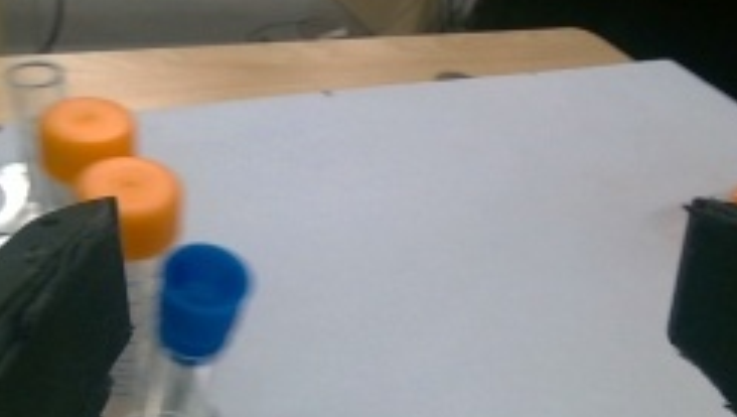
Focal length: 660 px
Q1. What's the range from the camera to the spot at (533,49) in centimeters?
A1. It's roughly 64.0 centimetres from the lens.

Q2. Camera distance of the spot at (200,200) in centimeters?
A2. It's about 32.2 centimetres away.

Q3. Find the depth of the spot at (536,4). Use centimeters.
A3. Looks like 149.3 centimetres.

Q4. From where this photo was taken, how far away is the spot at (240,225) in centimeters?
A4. 31.7 centimetres from the camera.

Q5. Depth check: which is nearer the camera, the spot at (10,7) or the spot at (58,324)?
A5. the spot at (58,324)

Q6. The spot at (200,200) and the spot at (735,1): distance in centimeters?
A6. My estimate is 119.9 centimetres.

